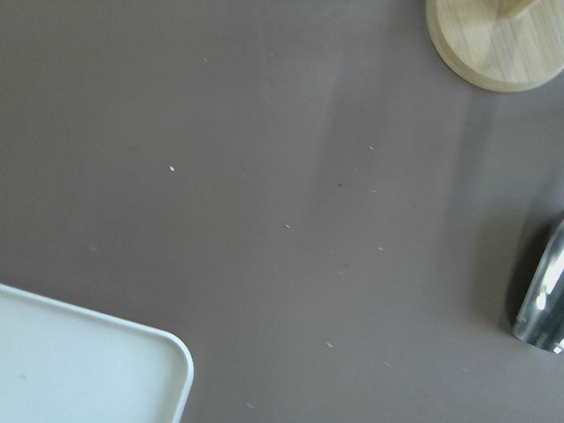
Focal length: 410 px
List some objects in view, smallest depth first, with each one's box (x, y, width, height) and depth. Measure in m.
white plastic tray: [0, 285, 193, 138], 0.344 m
shiny metal cup: [514, 220, 50, 133], 0.354 m
round wooden stand: [427, 0, 137, 93], 0.367 m

